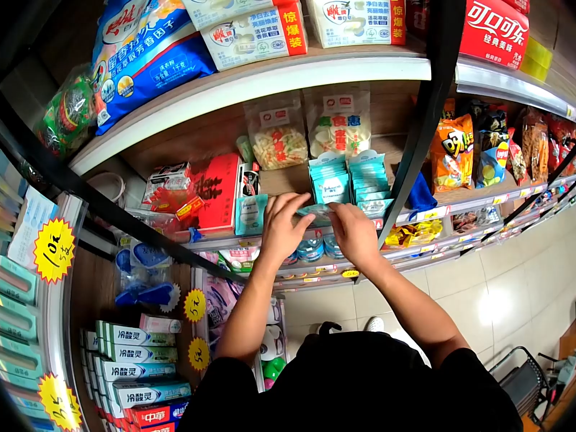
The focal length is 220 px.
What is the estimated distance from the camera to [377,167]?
1.621 ft

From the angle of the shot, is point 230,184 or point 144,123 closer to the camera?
point 144,123

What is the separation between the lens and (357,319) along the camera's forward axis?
4.729ft

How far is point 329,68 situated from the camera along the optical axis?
194 mm

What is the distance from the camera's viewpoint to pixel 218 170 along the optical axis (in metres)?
0.70

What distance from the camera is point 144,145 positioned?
624 mm

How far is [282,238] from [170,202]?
1.524ft

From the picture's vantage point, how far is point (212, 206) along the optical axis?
0.63m

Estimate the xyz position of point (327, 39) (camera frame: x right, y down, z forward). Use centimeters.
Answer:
(4.3, -19.8, 18.6)

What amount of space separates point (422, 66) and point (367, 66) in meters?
0.07

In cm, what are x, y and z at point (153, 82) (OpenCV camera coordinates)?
(-17.9, -17.5, 21.1)

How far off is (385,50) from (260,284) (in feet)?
1.39

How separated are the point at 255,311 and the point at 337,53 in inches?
17.26

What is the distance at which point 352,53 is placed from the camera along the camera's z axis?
184 mm

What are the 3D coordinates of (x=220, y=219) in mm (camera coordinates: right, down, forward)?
(-190, 11, 601)

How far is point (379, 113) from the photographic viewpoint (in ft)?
1.93

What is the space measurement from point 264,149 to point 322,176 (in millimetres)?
205

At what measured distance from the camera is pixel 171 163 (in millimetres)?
741

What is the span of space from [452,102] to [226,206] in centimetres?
75.9
